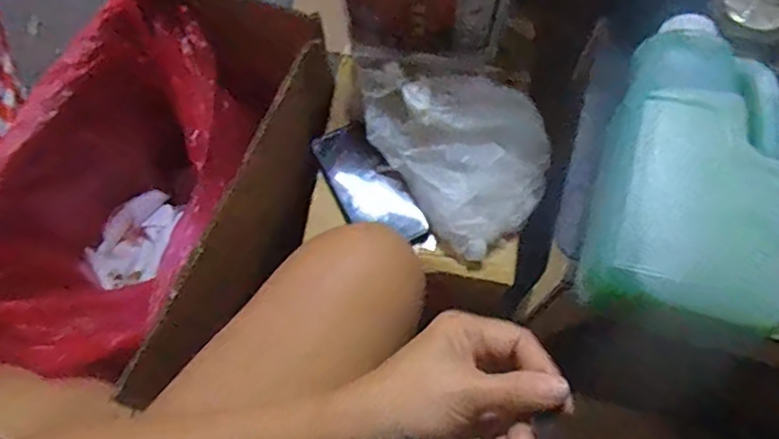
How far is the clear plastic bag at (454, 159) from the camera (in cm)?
63.7
